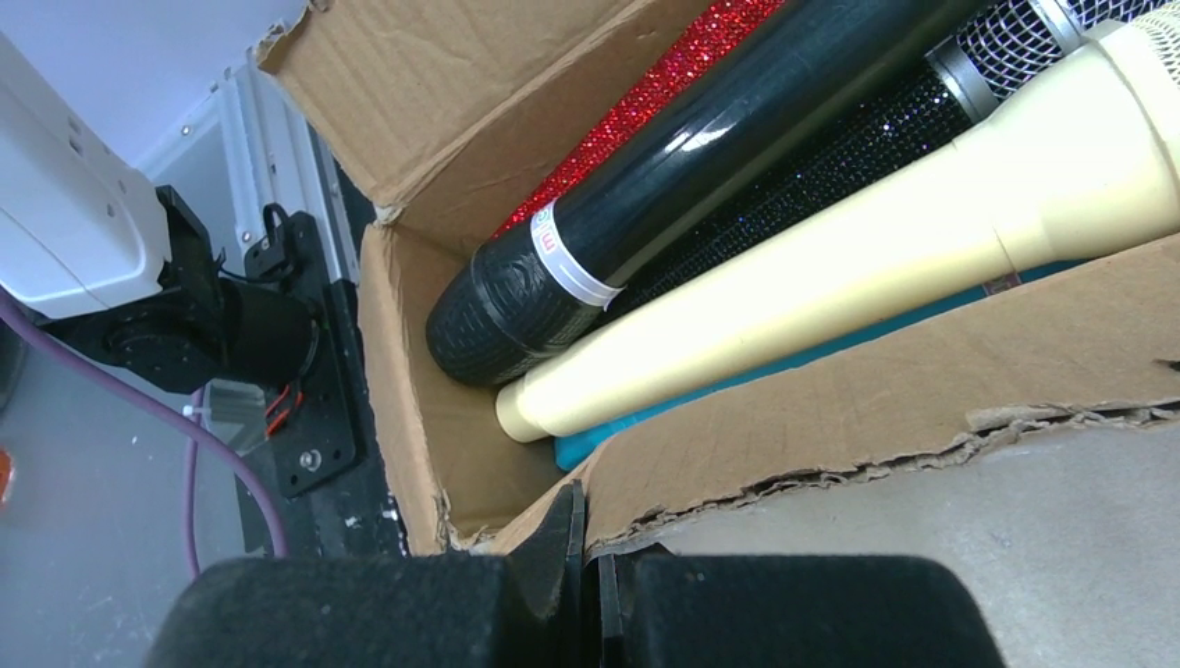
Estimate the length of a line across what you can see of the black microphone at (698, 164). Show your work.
Physical span ~ 3.1 cm
Edges: (657, 114), (726, 198)
Span in pixels = sqrt((726 - 657)**2 + (198 - 114)**2) = 109 px
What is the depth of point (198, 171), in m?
0.53
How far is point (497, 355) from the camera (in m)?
0.20
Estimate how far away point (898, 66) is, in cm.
14.9
